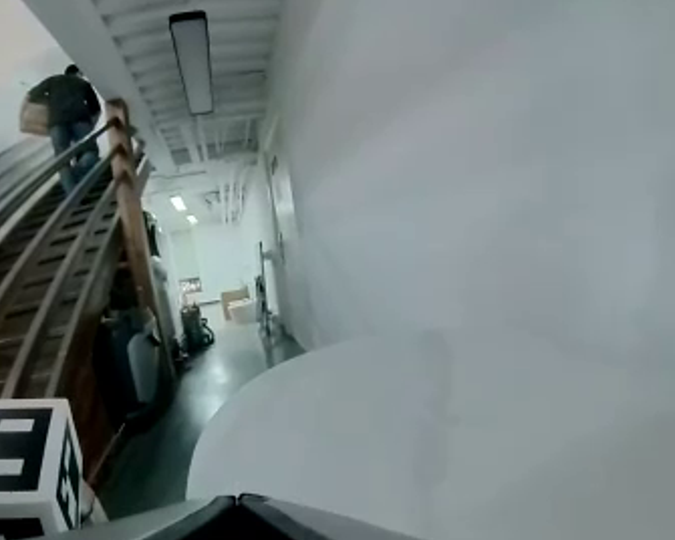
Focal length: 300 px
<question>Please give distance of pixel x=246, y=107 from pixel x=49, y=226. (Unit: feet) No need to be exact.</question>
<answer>9</answer>
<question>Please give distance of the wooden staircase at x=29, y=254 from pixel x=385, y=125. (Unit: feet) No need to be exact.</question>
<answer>5</answer>
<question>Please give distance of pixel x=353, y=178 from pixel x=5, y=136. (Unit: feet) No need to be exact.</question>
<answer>12</answer>
